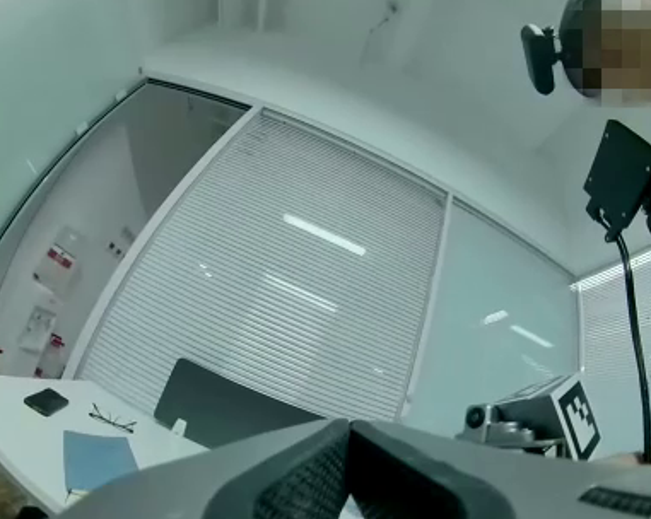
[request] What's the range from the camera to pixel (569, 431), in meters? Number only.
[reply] 0.098
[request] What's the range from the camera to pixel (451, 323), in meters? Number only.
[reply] 1.106
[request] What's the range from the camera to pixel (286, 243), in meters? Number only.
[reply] 1.122
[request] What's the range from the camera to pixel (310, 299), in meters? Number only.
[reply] 1.033
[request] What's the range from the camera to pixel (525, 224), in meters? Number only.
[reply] 1.555
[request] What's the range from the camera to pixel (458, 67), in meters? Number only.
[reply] 1.671
